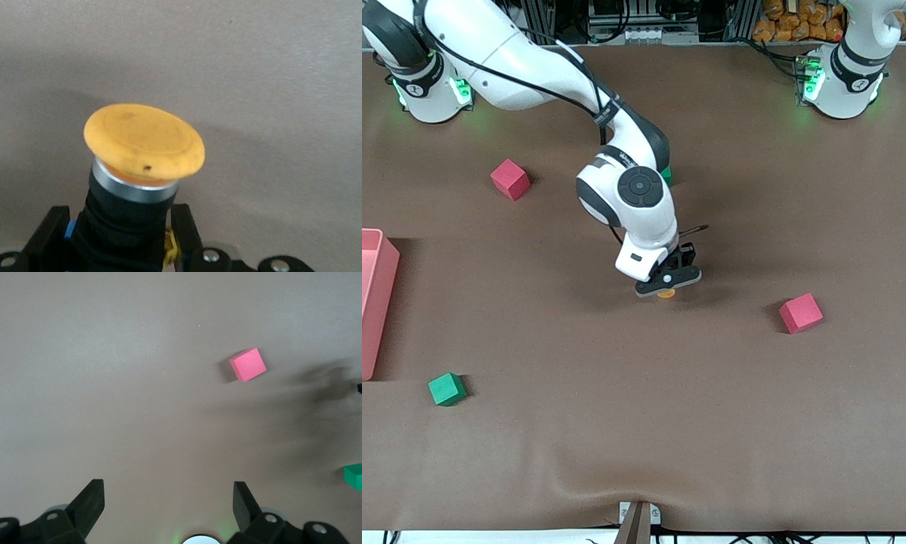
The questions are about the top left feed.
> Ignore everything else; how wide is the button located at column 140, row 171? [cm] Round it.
Maybe 4 cm.
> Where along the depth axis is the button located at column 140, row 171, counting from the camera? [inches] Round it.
The camera is 4 in from the button located at column 140, row 171.
